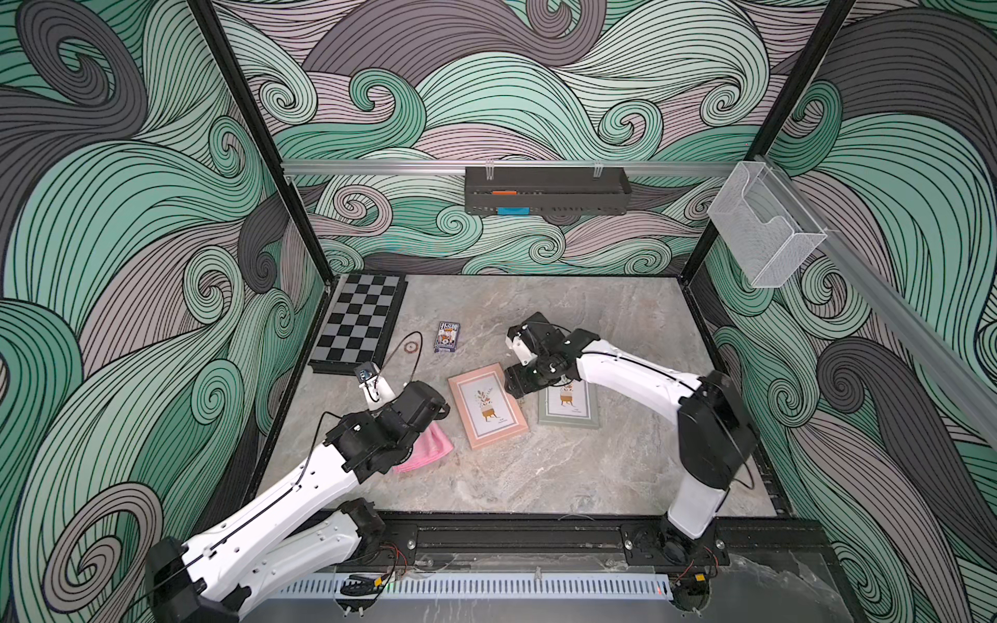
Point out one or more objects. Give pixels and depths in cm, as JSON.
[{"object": "black grey chessboard", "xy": [363, 306], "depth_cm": 111.0}, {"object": "playing card box", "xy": [446, 341], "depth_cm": 105.1}, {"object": "black base rail", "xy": [402, 541], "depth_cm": 74.6}, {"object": "white slotted cable duct", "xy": [312, 588], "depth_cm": 70.7}]
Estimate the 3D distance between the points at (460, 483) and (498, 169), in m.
0.751
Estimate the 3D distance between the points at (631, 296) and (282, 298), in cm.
101.9
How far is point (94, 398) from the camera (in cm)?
53.4
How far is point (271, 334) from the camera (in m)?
0.969
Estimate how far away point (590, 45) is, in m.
0.785
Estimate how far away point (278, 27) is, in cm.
75.9
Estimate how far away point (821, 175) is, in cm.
77.6
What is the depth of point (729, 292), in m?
1.070
